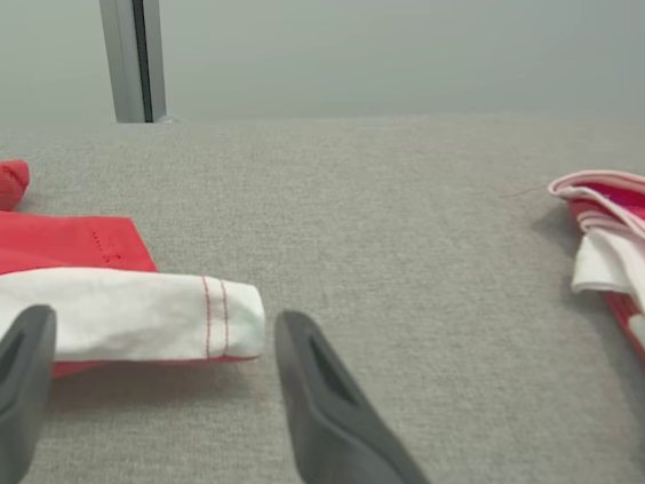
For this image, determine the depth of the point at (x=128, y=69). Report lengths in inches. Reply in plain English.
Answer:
About 25.8 inches from the camera.
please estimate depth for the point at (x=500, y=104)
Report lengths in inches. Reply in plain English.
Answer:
Approximately 29.0 inches.
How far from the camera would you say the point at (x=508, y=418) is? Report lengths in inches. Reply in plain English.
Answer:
Maybe 7.7 inches.
